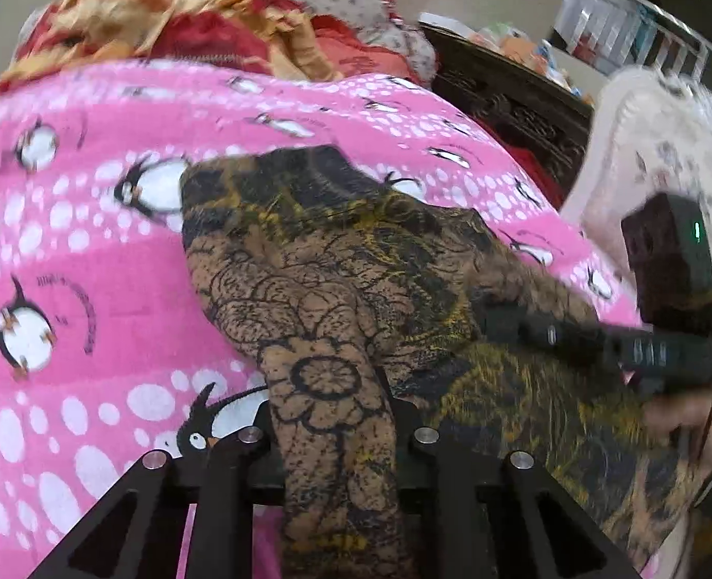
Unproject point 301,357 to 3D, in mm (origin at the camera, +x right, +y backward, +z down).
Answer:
(-16, -89, 20)

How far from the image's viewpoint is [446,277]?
166 mm

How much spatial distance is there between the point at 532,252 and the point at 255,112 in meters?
0.280

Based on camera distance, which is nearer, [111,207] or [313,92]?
[111,207]

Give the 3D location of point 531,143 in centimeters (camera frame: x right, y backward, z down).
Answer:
(59.8, -87.0, -49.2)

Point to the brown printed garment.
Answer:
(319, 284)

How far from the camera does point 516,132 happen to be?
2.967ft

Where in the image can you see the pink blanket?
(57, 284)

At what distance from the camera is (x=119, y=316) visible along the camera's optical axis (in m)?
0.107

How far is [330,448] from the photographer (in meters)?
0.071

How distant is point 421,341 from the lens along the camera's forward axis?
0.138 meters

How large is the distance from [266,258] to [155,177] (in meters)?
0.094

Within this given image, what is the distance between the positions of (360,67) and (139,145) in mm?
733

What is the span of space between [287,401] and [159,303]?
81 millimetres

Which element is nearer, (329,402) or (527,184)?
(329,402)

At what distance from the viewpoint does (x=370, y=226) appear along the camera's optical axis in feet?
0.538

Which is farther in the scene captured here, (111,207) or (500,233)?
(500,233)

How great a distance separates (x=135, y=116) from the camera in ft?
0.511

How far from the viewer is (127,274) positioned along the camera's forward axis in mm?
118
